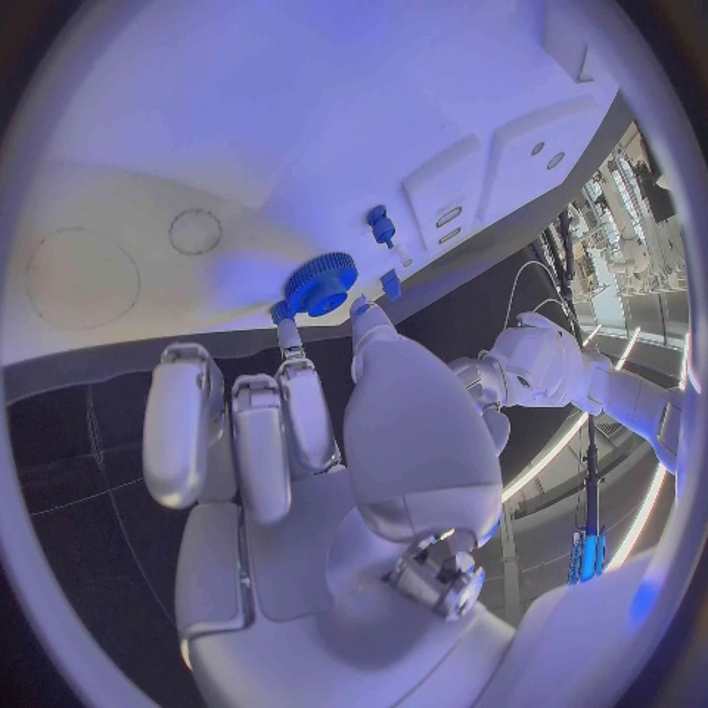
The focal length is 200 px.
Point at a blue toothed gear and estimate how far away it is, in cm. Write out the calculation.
Position in the image: (317, 286)
Endpoints: (286, 303), (355, 268)
Span in the image = √((355 - 286)² + (303 - 268)²) = 77 px
True span ≈ 5.7 cm
Depth = focal length · true span / span in the image = 200 · 5.7 / 77 = 14.8 cm
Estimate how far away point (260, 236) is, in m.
0.092
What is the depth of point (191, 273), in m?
0.084
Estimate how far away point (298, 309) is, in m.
0.161
